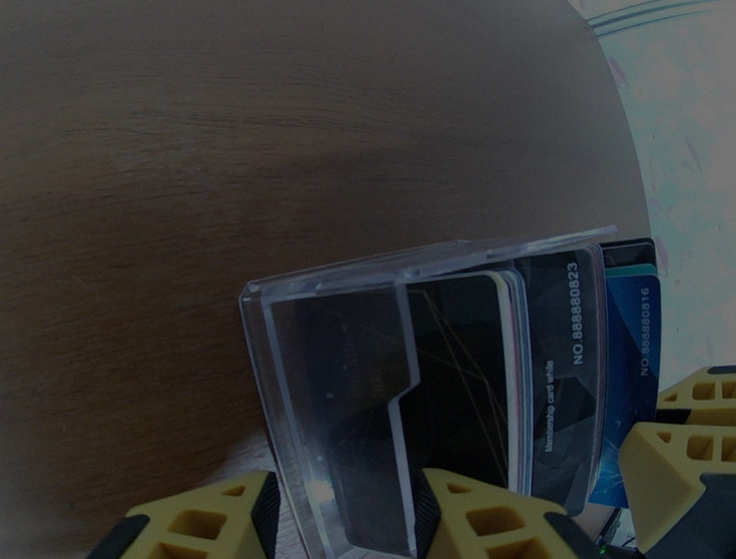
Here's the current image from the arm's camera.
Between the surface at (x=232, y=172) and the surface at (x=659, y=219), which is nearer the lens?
The surface at (x=232, y=172).
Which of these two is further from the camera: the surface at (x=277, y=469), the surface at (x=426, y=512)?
The surface at (x=277, y=469).
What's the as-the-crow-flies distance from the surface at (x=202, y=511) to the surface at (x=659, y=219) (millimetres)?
685mm.
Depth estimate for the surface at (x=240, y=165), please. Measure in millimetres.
102mm.
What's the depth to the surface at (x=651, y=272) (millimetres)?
94mm.
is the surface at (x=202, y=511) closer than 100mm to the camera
Yes.
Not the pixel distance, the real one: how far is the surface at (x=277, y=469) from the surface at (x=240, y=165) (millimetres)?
89mm.
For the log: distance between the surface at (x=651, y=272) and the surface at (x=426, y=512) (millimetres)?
99mm.
